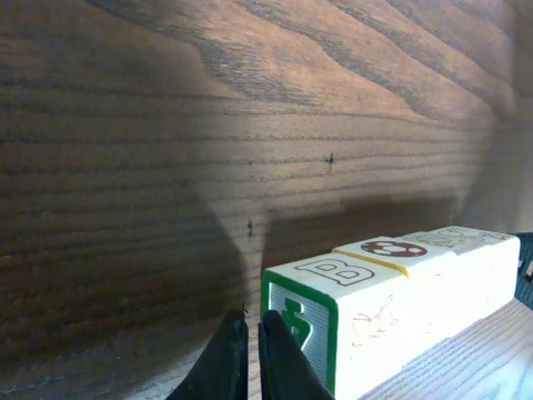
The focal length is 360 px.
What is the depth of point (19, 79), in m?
0.066
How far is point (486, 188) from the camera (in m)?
0.203
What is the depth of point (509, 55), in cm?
20.2
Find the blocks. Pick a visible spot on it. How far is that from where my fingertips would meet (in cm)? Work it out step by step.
Where the fingertips would meet: pixel (249, 328), depth ≈ 9.5 cm
Blocks: pixel (396, 291), depth ≈ 9.8 cm
Forward = object depth − fingertip depth = 9.8 − 9.5 = 0.3 cm
Right of the fingertips ≈ 4.0 cm
Down from the fingertips ≈ -0.9 cm
Total distance = √(forward² + right² + down²) = √(0.3² + 4.0² + (-0.9)²) = 4.1 cm
